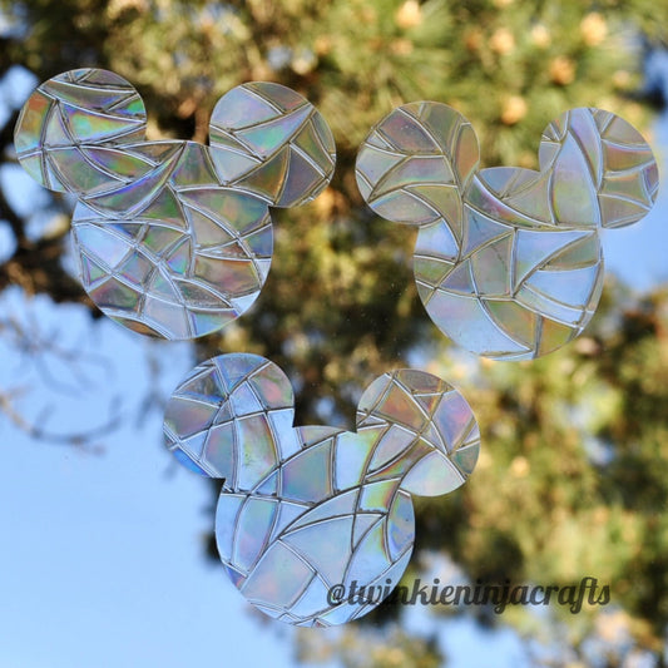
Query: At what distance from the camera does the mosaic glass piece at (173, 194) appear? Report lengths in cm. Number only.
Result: 37
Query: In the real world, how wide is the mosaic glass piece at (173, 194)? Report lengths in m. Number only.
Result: 0.10
